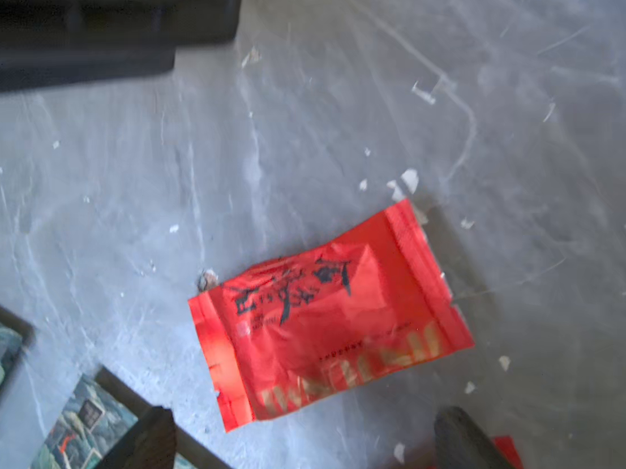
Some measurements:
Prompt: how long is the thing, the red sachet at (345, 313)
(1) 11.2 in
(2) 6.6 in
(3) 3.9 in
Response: (3)

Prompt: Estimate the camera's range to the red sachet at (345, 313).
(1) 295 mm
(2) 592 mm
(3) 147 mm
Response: (3)

